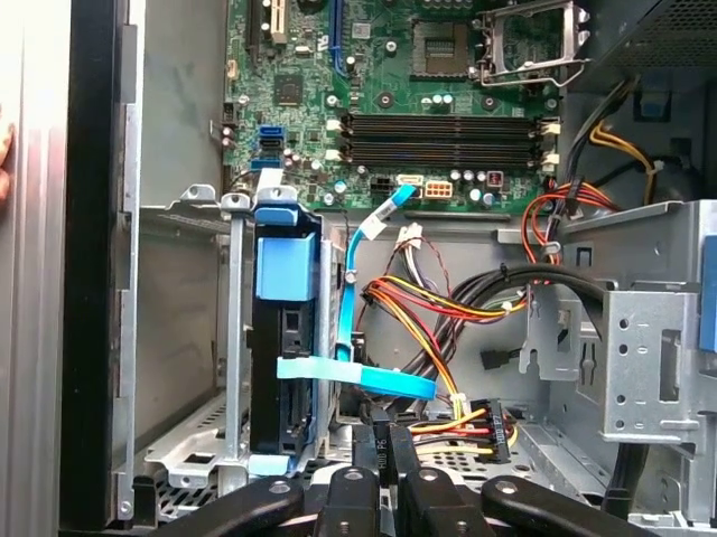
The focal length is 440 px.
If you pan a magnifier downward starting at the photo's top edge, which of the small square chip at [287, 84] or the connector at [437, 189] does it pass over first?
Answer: the small square chip
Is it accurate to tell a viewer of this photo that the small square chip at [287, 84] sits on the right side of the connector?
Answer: no
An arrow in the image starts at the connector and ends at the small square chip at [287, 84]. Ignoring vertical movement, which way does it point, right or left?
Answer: left
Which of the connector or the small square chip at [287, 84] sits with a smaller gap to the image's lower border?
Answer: the connector
